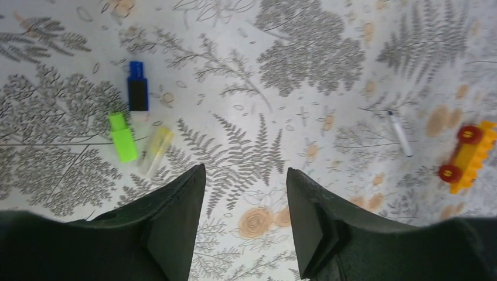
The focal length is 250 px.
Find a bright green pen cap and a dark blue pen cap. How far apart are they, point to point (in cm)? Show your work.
Bright green pen cap: pixel (121, 134), depth ≈ 17.5 cm
Dark blue pen cap: pixel (135, 64), depth ≈ 16.8 cm
Offset in the image plane ≈ 4.8 cm
Depth offset = 17.5 - 16.8 = 0.7 cm
Distance = √(offset in the image plane² + depth offset²) = √(4.8² + 0.7²) = 4.9 cm
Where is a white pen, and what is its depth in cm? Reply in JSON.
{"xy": [395, 124], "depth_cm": 30.4}
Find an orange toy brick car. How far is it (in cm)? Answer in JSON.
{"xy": [477, 137], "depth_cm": 36.7}
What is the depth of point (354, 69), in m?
0.256
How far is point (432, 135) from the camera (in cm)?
35.5
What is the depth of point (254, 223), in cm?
27.0
